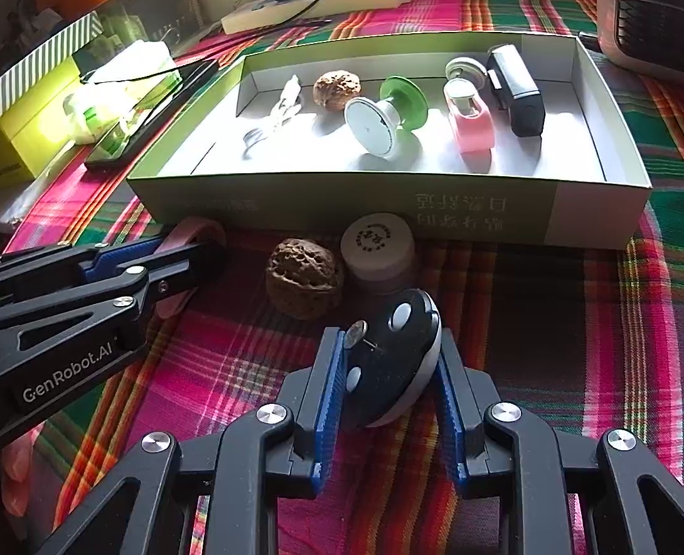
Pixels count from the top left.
In the actual world, the spot at (x=385, y=348) is how far from the spot at (x=543, y=83) in millimeters? No need to be exact. Write numbers in words.

two hundred eleven millimetres

how far away is the spot at (x=479, y=299) from the spot at (x=51, y=259)
Give it in millimeters. No need to be exact. Write numbers in words.

one hundred eighty-three millimetres

Measured from the camera, is the spot at (x=283, y=163) farther than the spot at (x=656, y=301)?

yes

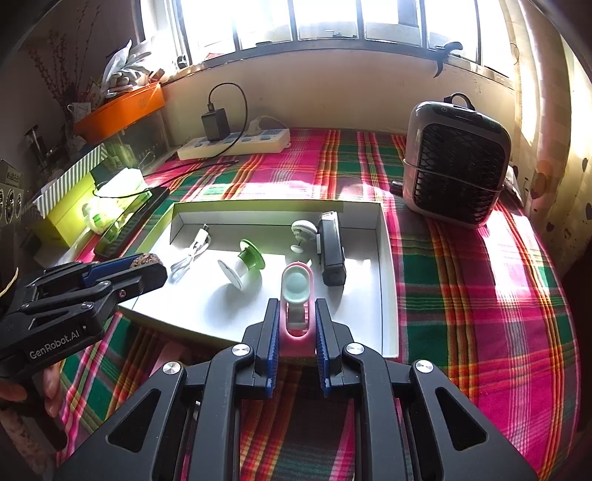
In the actual world, the spot at (x=223, y=284) is how far from the spot at (x=376, y=71) in millimeters? No need to be exact. Write numbers in words.

four hundred eighty-eight millimetres

how far away is the spot at (x=198, y=173) from the spot at (x=335, y=420)
Give it in millimeters. No need to be exact. Write numbers in words.

four hundred twenty-six millimetres

Measured from the camera, is the spot at (x=393, y=303) farther than the spot at (x=204, y=233)?

no

